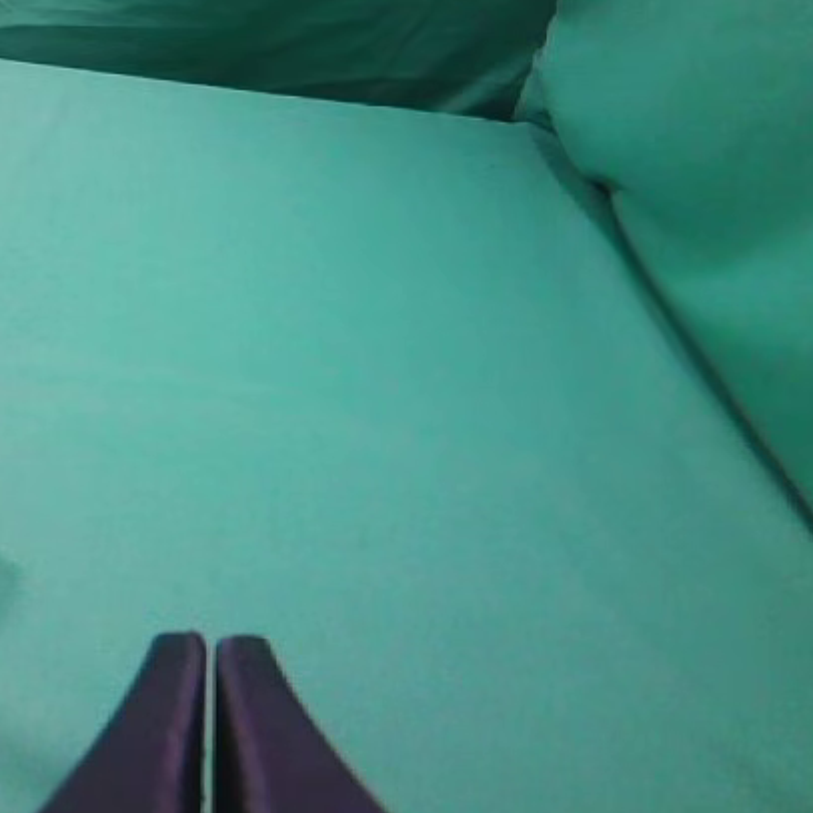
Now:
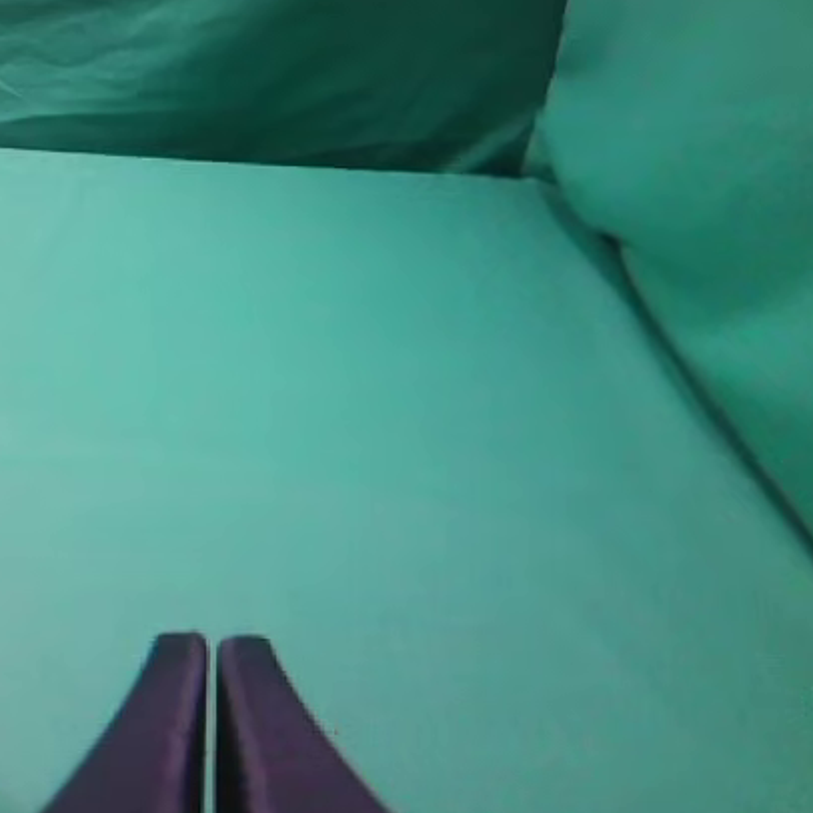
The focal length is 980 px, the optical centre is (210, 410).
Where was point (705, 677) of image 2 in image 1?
[684, 613]
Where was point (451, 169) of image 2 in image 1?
[445, 109]
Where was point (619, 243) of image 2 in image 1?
[611, 189]
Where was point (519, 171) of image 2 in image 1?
[513, 115]
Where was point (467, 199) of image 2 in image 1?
[460, 138]
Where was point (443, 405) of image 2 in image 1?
[431, 338]
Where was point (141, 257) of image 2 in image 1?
[126, 174]
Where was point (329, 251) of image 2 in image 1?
[319, 180]
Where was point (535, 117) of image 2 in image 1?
[533, 58]
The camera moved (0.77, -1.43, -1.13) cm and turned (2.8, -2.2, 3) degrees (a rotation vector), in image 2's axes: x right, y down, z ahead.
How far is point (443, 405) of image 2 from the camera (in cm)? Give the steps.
In image 1: (431, 338)
Lens distortion: small
Without the rotation = (431, 338) rotated by (-2.8, 2.2, -3) degrees = (467, 373)
Shift in y = 373 - 405 = -32 px
Pixels from centre = 373 - 410 = -37 px
Depth = (focal length · move down - pixels from centre · move ahead) / shift = (980 · (-1.43) - (-37) · (-1.13)) / (-32) = (-1401.4 - 41.81) / (-32) = -1443.21 / (-32) = 45.1 cm
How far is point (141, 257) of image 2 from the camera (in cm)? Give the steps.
In image 1: (126, 174)
Lens distortion: small
Without the rotation = (126, 174) rotated by (-2.8, 2.2, -3) degrees = (154, 228)
Shift in y = 228 - 257 = -29 px
Pixels from centre = 228 - 410 = -182 px
Depth = (focal length · move down - pixels from centre · move ahead) / shift = (980 · (-1.43) - (-182) · (-1.13)) / (-29) = (-1401.4 - 205.66) / (-29) = -1607.06 / (-29) = 55.4 cm
